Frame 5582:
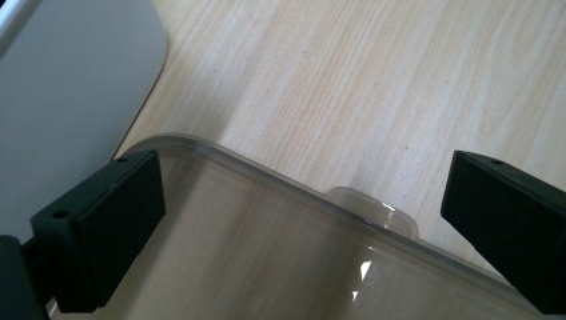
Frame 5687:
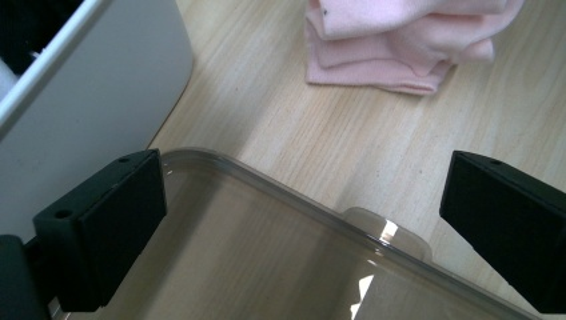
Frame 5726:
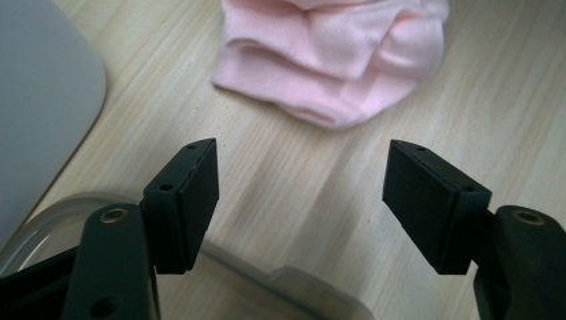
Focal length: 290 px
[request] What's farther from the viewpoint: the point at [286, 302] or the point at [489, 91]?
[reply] the point at [489, 91]
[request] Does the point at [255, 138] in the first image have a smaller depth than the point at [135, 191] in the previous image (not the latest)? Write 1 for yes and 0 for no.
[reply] 0
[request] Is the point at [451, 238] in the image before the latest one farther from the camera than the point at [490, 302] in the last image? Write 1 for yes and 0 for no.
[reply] 1
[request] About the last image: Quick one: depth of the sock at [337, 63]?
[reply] 13.6 centimetres
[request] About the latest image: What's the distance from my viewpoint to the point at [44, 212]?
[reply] 12.0 centimetres
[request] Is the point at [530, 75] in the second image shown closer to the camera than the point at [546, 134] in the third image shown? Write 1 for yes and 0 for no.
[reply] 0
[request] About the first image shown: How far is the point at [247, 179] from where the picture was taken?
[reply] 13.9 centimetres
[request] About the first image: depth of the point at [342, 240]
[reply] 13.3 centimetres
